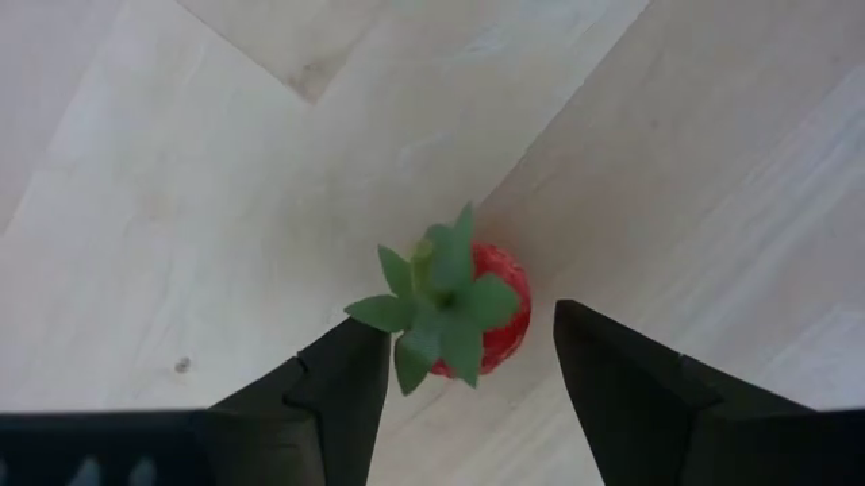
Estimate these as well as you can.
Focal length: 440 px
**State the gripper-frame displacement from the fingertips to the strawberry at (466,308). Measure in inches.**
Left by 0.1 in, up by 0.4 in and back by 0.4 in

